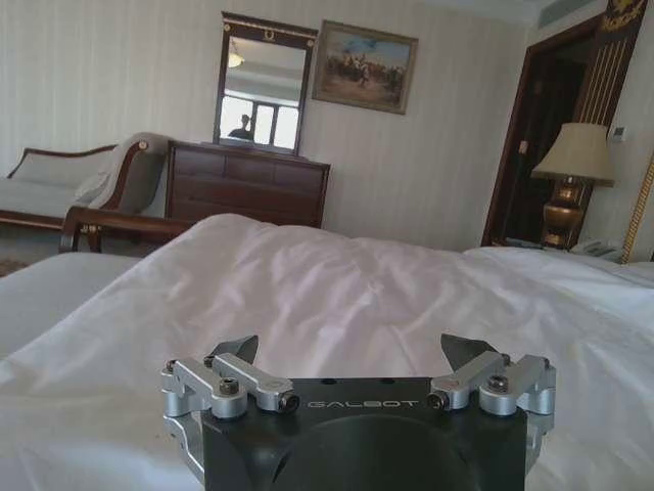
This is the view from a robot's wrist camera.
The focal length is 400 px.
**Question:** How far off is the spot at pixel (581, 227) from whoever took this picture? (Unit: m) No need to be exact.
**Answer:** 2.53 m

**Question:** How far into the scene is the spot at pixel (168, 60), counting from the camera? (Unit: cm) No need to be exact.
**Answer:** 312 cm

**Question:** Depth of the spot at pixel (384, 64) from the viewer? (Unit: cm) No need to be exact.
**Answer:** 330 cm

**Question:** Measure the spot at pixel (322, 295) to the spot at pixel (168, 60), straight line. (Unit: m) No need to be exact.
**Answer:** 3.07 m

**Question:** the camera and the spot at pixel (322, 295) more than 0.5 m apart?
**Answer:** yes

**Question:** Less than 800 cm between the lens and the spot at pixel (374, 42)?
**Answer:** yes

